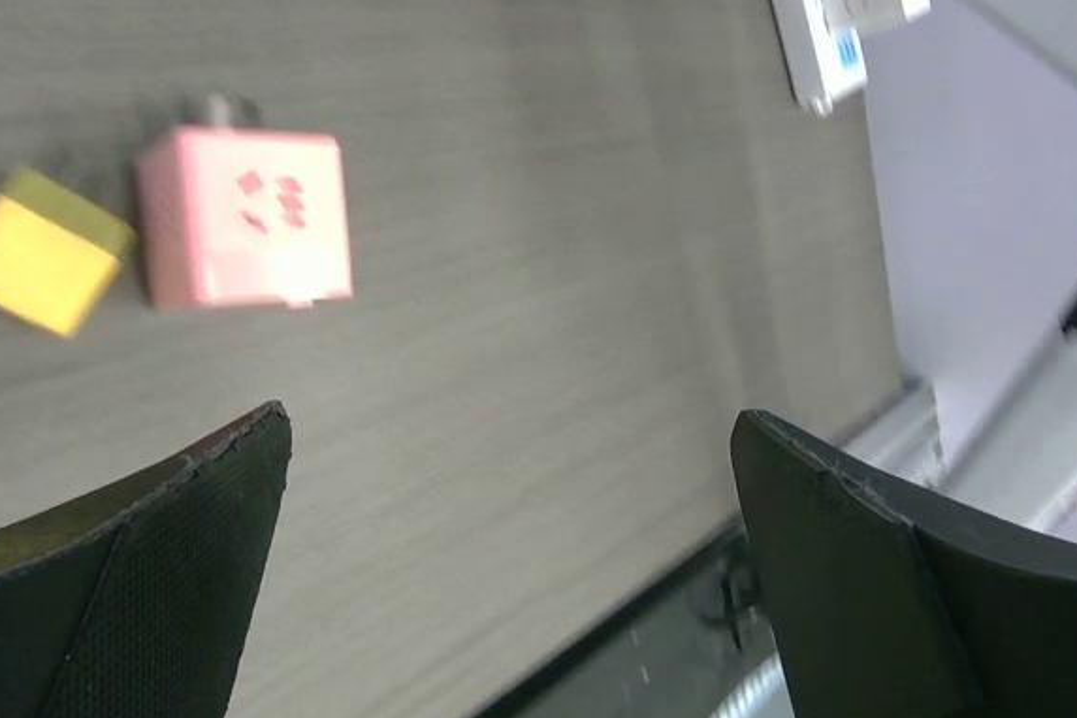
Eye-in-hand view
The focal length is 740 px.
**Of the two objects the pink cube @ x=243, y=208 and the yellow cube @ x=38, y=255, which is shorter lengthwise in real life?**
the yellow cube

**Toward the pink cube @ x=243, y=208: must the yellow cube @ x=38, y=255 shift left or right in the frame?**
right

